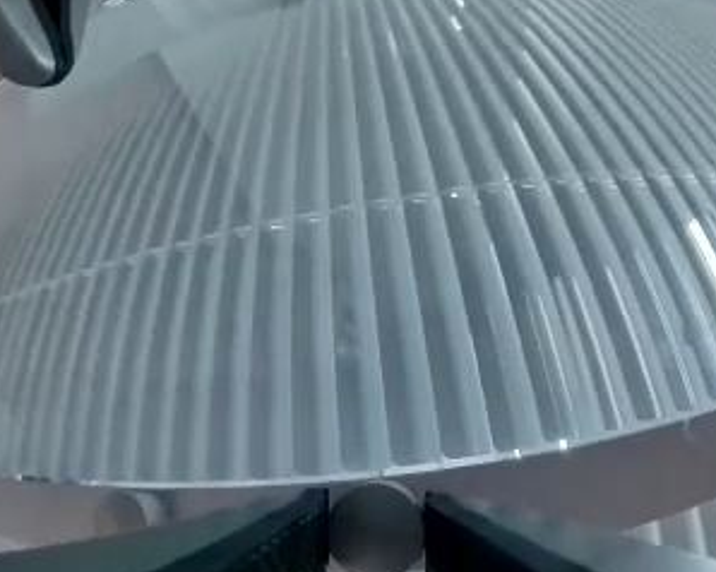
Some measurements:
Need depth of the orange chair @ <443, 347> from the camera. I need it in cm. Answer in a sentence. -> I don't see any orange chair in this image.
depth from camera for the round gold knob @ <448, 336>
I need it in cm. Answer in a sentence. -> I can't answer that: there isn't a round gold knob in the photo.
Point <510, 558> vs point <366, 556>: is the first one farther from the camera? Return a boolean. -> False
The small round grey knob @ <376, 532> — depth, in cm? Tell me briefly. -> Somewhere near 9.3 centimeters.
